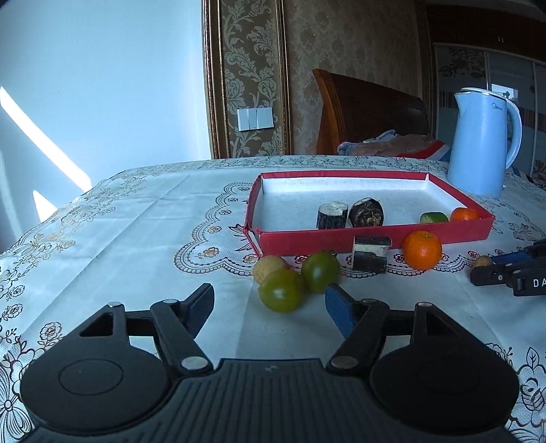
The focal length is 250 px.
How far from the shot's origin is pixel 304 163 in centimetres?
60.8

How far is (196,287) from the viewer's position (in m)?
0.220

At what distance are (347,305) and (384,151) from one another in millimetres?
1220

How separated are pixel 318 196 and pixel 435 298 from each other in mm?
249

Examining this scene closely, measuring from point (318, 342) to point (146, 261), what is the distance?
19.9cm

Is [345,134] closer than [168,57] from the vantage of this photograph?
No

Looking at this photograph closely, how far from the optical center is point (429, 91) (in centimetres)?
232.5

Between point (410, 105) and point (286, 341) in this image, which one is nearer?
point (286, 341)

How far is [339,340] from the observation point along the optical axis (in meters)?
0.161

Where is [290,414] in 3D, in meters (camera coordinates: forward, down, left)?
(0.043, 0.040, -0.004)

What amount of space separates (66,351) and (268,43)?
1.181 meters

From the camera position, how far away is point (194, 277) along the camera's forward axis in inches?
9.20

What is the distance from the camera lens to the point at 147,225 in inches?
13.31

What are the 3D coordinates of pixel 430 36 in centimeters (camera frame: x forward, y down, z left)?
(230.5, -271.6, -228.4)

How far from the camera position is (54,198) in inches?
25.31

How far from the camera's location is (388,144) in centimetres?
126.7

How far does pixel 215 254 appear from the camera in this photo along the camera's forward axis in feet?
0.881

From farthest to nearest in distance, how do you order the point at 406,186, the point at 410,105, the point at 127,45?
1. the point at 410,105
2. the point at 127,45
3. the point at 406,186

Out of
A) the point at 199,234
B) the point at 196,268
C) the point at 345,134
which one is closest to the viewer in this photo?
the point at 196,268

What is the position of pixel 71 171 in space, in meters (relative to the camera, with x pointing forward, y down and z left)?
(0.663, -0.190, 0.676)

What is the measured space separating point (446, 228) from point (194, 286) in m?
0.275

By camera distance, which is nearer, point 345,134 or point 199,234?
point 199,234

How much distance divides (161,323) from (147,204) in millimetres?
386
